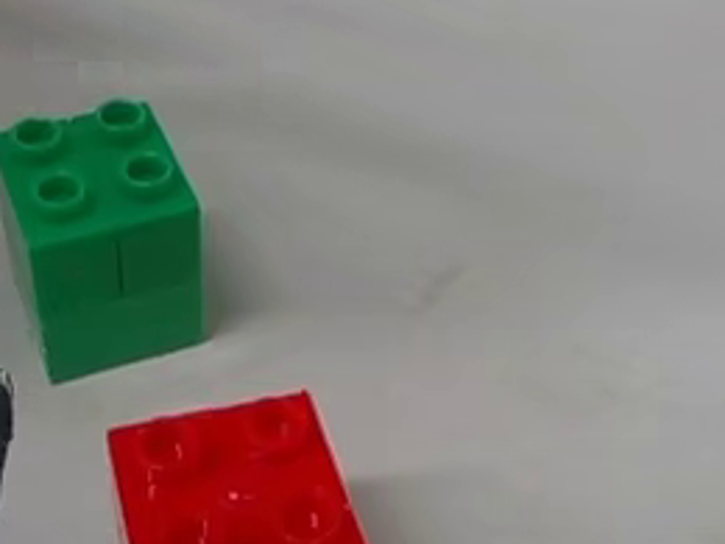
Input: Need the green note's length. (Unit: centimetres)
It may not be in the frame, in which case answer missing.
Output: missing
Input: Where in the image do you see the green cube, and how far from the camera (in centimetres)? It may not be in the frame, in which case answer missing.
Output: [101, 232], 18.3 centimeters
